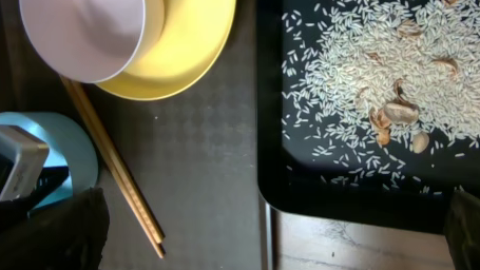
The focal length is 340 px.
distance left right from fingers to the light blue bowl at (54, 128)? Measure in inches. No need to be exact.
left 8
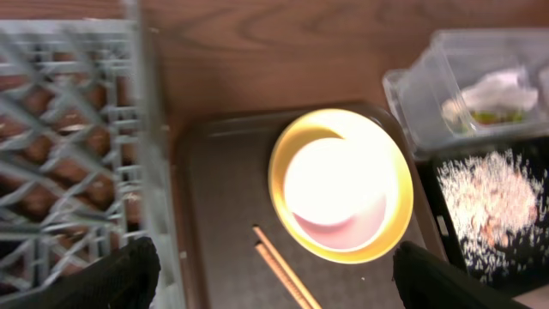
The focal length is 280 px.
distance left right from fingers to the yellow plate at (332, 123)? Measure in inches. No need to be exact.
right 3
